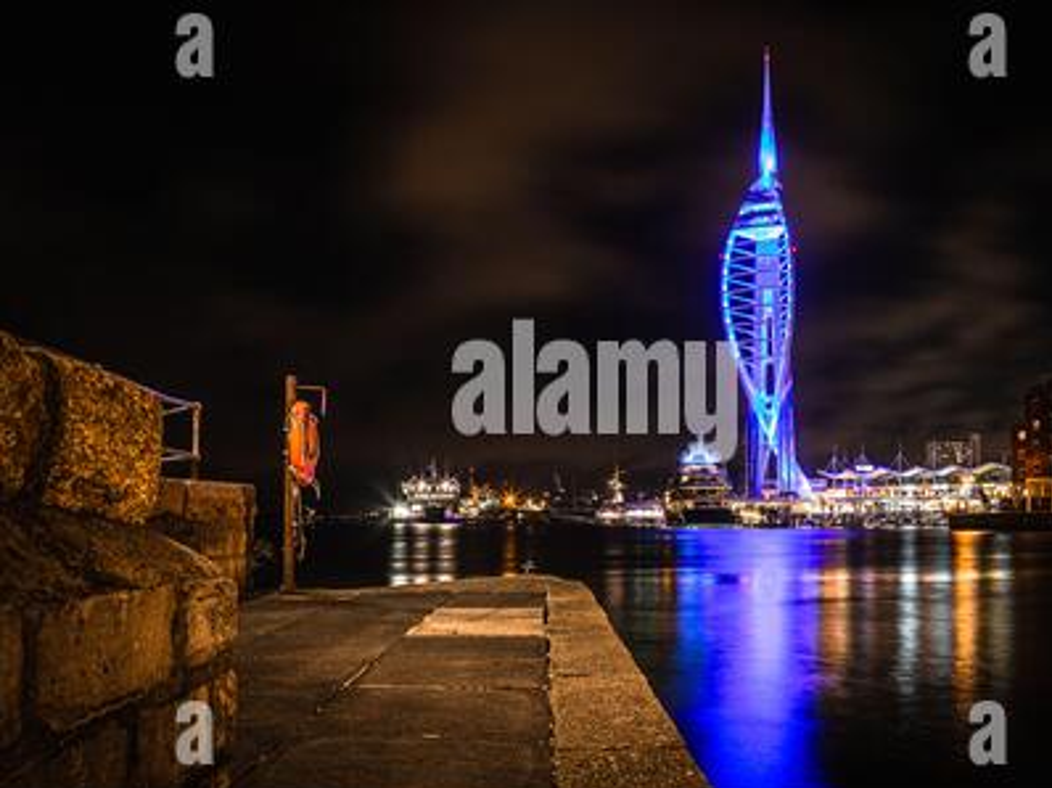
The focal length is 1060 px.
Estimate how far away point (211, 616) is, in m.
4.40
